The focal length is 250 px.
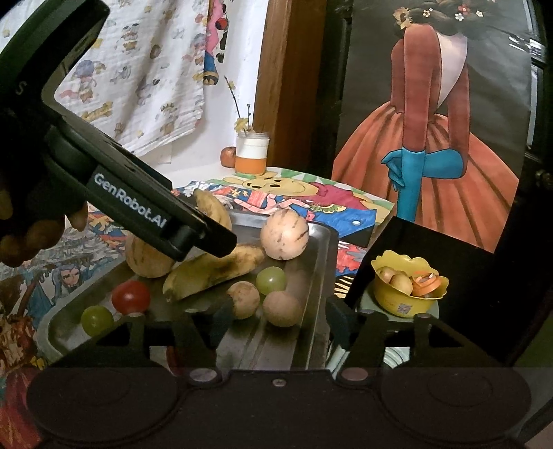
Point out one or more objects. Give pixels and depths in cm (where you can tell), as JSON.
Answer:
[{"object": "similar streaked fruit", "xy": [149, 257], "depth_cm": 20.3}, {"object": "green grape", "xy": [270, 280], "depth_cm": 21.0}, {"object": "yellow scalloped bowl", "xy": [402, 300], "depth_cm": 54.7}, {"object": "red tomato", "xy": [130, 296], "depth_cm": 16.8}, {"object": "shallow metal tray", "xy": [319, 262]}]

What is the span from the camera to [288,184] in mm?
579

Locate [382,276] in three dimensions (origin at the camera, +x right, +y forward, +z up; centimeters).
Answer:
(26.4, 61.9, -9.9)

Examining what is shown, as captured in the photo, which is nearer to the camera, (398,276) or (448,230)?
(398,276)

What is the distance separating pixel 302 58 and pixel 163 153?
1.616 feet

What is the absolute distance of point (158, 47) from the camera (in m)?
0.41

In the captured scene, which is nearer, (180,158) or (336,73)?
(180,158)

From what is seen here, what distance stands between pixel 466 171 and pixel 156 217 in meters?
0.79

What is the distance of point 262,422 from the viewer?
0.04m

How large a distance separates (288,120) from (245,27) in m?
0.34

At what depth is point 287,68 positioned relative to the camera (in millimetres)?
605

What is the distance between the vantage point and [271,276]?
8.35 inches

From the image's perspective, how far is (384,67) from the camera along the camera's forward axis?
615 mm

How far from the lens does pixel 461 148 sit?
57.1 centimetres

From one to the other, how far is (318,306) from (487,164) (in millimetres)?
713

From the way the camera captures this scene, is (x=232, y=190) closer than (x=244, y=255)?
No

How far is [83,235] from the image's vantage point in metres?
0.27

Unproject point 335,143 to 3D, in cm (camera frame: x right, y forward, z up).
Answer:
(18.5, 80.2, 31.1)
